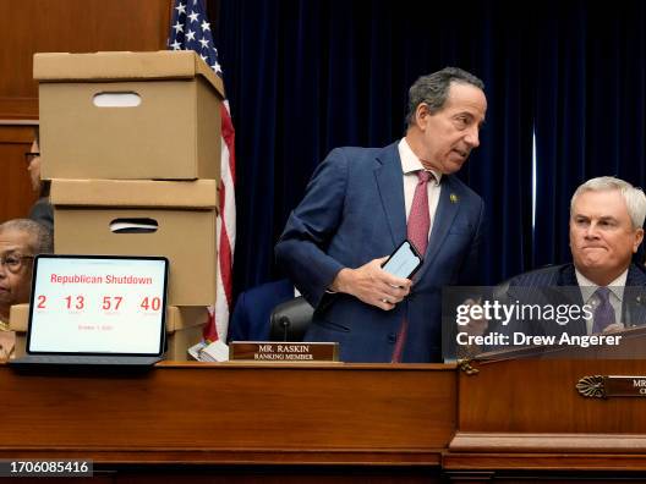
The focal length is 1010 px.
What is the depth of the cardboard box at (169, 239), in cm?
235.4
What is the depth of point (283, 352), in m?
2.004
